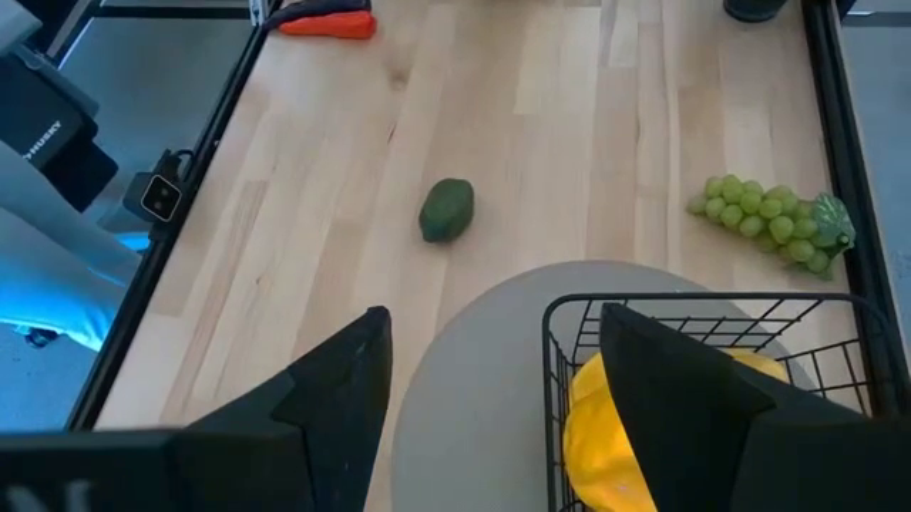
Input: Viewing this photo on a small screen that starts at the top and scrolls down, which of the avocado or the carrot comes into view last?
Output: The avocado.
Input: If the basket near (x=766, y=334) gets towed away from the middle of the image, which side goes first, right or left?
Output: Right.
